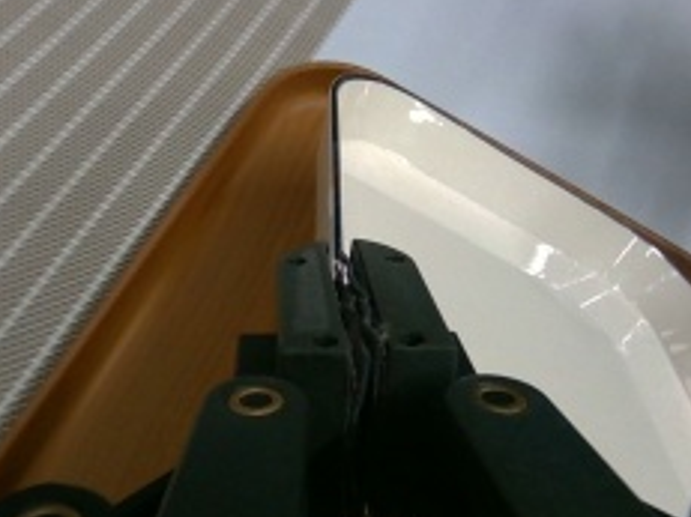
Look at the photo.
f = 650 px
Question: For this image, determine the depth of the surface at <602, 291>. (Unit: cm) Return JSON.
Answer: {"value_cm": 22.4}

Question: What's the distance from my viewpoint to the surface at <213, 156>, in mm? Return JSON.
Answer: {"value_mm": 199}

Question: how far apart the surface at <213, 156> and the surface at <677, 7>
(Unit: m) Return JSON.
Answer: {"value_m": 0.271}

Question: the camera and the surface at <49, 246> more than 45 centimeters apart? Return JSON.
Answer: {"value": false}

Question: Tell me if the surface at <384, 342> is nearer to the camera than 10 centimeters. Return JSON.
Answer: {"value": true}

